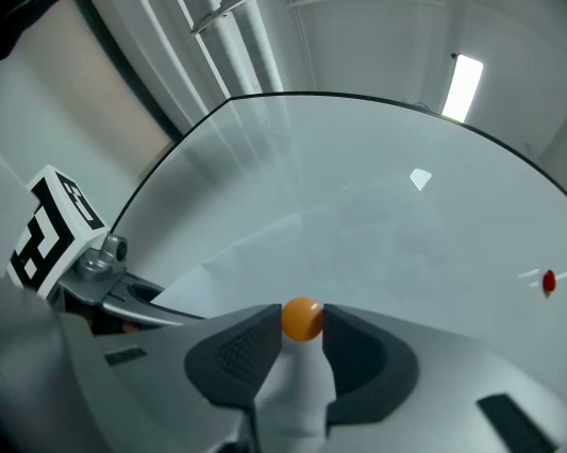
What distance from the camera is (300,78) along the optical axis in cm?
131.7

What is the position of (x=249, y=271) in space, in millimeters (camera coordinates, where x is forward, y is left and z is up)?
(162, 35, -46)

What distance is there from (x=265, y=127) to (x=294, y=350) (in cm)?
35.0

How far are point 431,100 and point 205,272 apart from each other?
2.097 meters

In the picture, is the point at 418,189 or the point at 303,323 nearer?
the point at 303,323

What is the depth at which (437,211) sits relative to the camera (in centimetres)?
12.9

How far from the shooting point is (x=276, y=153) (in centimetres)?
23.8

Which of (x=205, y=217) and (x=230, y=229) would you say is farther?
(x=205, y=217)

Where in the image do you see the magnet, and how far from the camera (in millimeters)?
(302, 318), 109 millimeters

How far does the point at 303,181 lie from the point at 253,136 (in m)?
0.164

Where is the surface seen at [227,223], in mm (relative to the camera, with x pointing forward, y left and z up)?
(200, 71, 3)

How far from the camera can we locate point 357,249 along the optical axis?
140mm

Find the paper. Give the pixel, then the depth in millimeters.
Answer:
(387, 234), 137 millimeters

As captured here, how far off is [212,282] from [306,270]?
10.6 centimetres

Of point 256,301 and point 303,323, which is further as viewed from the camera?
point 256,301

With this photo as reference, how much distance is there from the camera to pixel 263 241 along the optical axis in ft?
0.568

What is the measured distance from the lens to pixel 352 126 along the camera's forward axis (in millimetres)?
226

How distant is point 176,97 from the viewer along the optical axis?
0.696 metres

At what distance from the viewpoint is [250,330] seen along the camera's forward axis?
7.5cm
